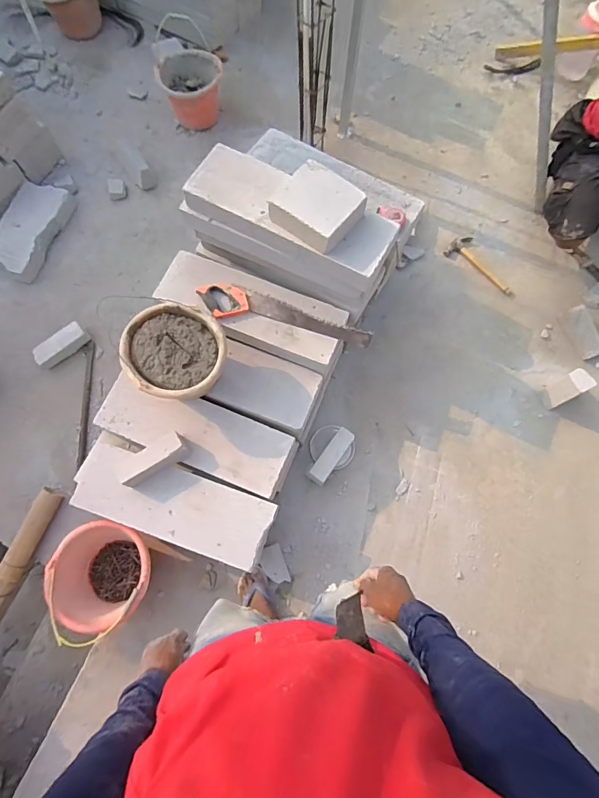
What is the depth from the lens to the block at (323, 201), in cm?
114.5
